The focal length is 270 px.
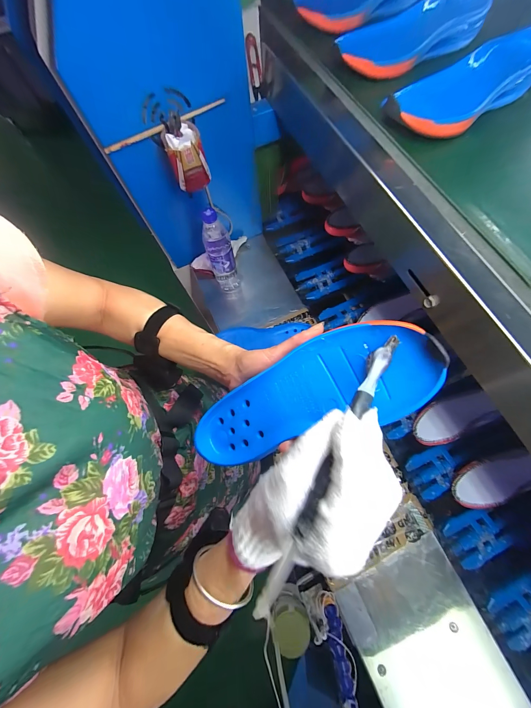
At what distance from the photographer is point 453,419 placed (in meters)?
0.586

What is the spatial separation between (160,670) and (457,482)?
61.9cm

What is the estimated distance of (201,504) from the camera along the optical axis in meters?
0.422

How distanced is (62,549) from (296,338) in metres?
0.241

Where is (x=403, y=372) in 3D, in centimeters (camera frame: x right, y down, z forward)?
(11.6, 1.6, 22.5)

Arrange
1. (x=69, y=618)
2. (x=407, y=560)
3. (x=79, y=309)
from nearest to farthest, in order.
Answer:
(x=69, y=618) < (x=79, y=309) < (x=407, y=560)

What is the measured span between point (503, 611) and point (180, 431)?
2.384 ft

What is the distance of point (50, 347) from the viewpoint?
195 millimetres

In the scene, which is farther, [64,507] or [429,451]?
[429,451]

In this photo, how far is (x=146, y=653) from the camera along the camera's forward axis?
0.759ft

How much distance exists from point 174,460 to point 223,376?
0.442 ft

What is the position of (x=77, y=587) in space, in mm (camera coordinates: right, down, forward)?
(-122, 152, 173)

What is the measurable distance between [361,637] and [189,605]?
0.467 metres

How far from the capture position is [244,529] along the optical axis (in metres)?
0.219

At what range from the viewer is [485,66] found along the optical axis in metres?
0.361

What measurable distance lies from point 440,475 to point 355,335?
55.3cm

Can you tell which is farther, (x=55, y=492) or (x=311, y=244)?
(x=311, y=244)

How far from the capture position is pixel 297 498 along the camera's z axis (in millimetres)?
190

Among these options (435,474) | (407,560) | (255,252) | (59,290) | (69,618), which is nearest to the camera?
(69,618)

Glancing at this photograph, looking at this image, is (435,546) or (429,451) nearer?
(435,546)

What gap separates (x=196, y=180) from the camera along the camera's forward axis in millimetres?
506

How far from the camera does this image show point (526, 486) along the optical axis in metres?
0.531

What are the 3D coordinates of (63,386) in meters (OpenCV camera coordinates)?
(-0.145, 0.024, 0.191)
